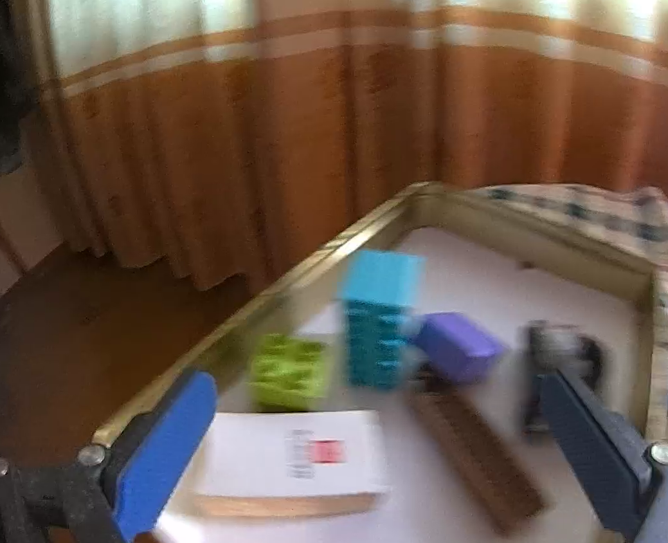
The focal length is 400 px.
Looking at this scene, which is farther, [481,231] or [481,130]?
[481,130]

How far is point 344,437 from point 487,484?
6.6 cm

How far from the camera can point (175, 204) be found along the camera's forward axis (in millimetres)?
975

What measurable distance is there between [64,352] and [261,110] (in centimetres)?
103.3

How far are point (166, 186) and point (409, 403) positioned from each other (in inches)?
37.77

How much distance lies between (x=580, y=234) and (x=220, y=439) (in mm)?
255

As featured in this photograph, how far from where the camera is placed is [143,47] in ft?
2.491

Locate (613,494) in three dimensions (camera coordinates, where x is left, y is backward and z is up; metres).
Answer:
(-0.057, -0.057, -0.048)

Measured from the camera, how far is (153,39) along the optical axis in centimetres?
73.0

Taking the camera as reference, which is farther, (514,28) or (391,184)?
(391,184)

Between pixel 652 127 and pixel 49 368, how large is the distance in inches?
65.71

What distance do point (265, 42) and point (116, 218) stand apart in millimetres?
906

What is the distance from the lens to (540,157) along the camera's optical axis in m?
0.571

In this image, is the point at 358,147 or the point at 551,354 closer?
the point at 551,354

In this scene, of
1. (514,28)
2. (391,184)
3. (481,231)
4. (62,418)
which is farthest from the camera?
(62,418)

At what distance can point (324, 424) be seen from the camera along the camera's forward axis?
0.526 ft

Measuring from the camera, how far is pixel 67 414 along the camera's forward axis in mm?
888

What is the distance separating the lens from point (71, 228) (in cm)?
134.7

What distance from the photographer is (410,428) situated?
0.183 m

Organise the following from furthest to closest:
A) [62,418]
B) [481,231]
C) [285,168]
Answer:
[62,418] > [285,168] > [481,231]

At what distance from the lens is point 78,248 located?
140.2 centimetres

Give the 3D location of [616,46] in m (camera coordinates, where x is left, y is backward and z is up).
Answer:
(-0.428, -0.415, 0.351)

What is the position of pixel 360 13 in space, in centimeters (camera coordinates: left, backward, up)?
(-3.4, -56.6, 43.9)
